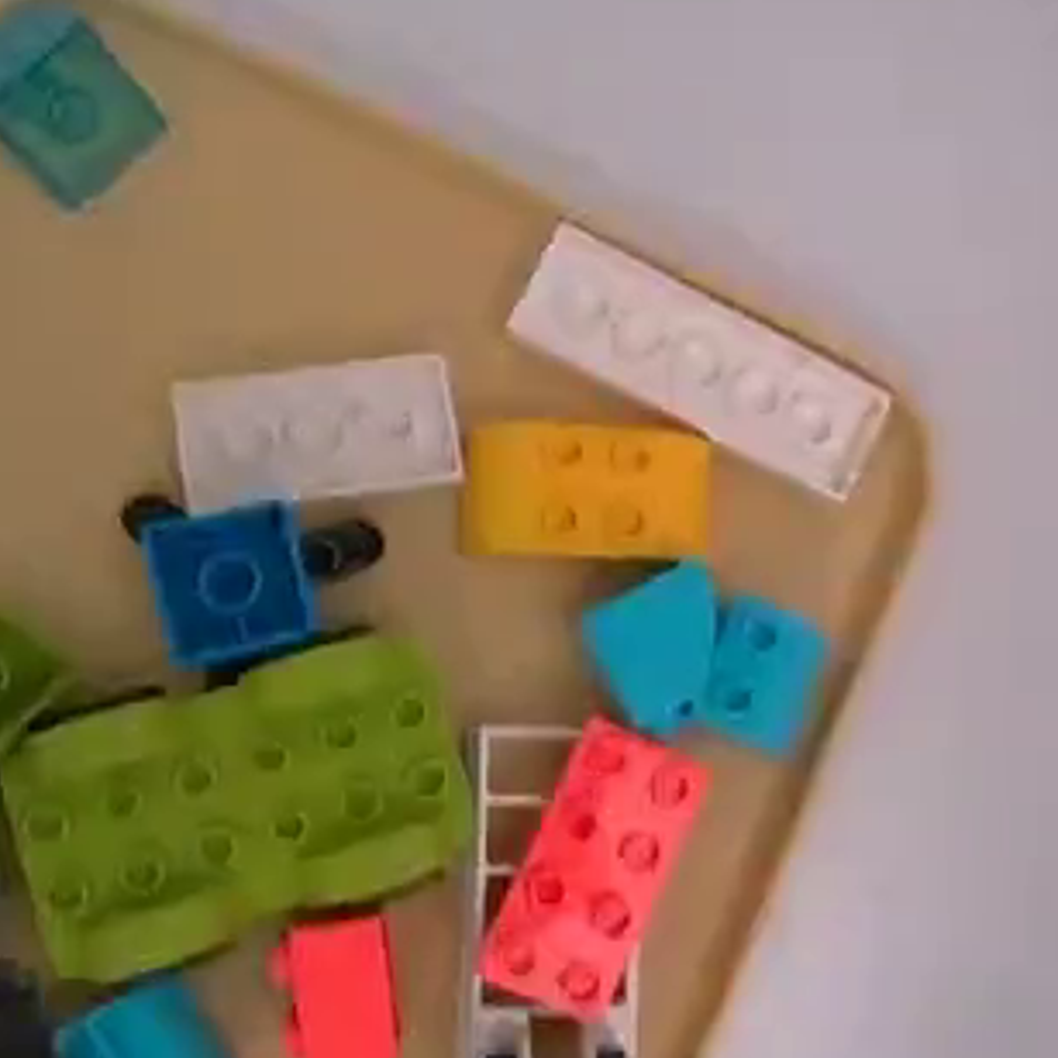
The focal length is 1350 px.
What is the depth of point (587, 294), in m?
0.34
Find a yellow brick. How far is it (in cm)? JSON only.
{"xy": [584, 491], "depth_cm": 32.6}
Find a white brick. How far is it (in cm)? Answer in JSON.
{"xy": [704, 360], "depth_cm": 34.1}
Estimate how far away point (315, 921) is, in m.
0.29
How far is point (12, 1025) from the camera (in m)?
0.09
